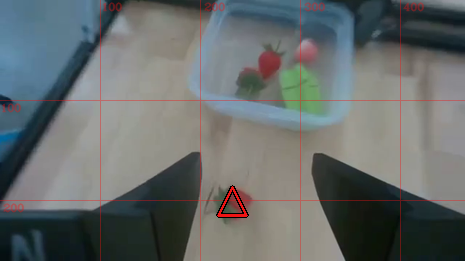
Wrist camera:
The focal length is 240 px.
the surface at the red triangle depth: 10 inches
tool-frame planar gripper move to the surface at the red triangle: 0 inches to the left, 4 inches down
